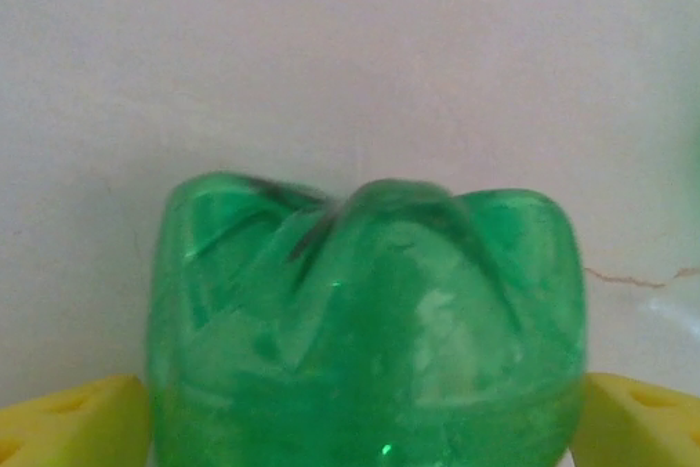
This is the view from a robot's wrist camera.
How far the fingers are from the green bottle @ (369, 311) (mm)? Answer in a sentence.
The green bottle @ (369, 311) lies roughly 32 mm from the fingertips.

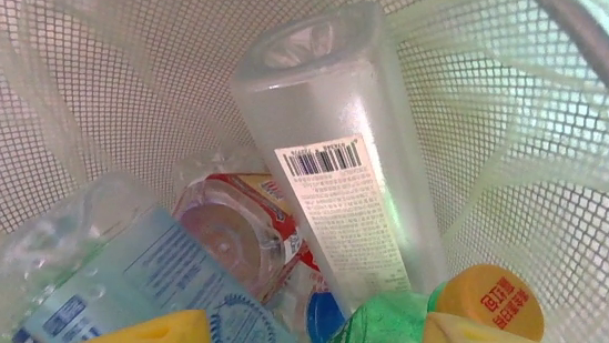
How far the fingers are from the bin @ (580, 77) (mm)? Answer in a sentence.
The bin @ (580, 77) lies roughly 98 mm from the fingertips.

